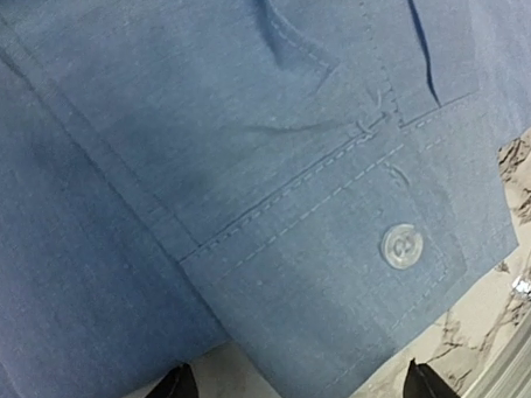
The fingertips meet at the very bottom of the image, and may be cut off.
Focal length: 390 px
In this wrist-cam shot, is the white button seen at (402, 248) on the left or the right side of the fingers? right
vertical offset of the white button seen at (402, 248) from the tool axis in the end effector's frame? 3.0 centimeters up
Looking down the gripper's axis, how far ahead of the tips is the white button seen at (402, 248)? 2.1 centimeters
